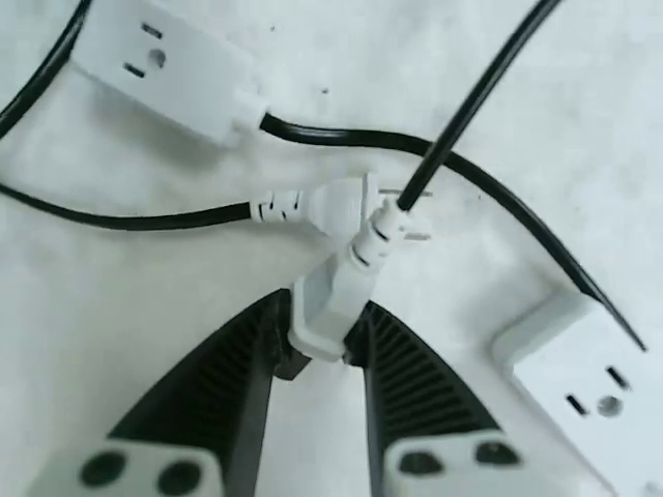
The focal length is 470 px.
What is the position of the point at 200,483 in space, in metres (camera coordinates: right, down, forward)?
(-0.021, 0.035, 0.070)

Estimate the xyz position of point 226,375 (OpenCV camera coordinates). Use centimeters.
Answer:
(-2.4, 2.6, 9.7)

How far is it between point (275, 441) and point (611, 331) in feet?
0.351

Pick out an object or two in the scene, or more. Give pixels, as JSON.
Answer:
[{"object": "white two-prong plug", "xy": [329, 291]}]

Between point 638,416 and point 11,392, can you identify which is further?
point 11,392

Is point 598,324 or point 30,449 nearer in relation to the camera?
point 598,324

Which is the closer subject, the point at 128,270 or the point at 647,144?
the point at 647,144

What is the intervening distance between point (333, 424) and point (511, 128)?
0.343 ft

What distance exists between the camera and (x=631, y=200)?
127 millimetres

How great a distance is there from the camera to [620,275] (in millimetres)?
129

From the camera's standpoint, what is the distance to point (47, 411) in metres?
0.168

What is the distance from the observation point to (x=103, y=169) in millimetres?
155

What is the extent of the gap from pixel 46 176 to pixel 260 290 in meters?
0.084

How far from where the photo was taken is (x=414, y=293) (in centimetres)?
14.0

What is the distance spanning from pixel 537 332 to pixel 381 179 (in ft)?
0.202

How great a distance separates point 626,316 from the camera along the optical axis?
13.0 cm

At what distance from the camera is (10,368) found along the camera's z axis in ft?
0.556

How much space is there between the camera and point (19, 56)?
157mm
